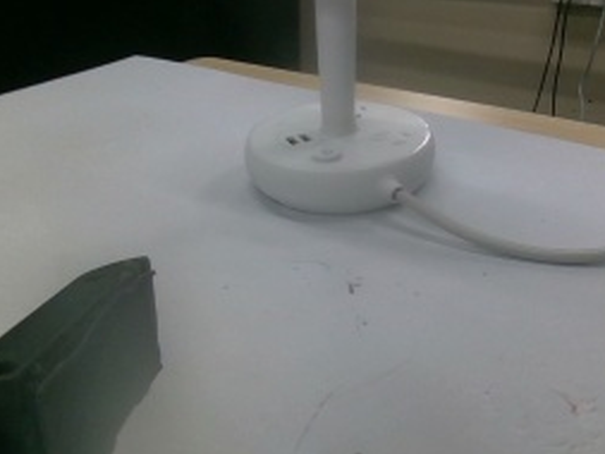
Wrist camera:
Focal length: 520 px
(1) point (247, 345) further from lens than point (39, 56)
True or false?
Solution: false
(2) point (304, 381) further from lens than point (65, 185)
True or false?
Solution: false
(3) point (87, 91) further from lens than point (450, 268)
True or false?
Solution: true
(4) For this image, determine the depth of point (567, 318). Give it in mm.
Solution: 209 millimeters
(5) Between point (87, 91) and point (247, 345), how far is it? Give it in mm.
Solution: 408 millimeters
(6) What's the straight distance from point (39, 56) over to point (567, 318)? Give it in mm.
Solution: 1012 millimeters
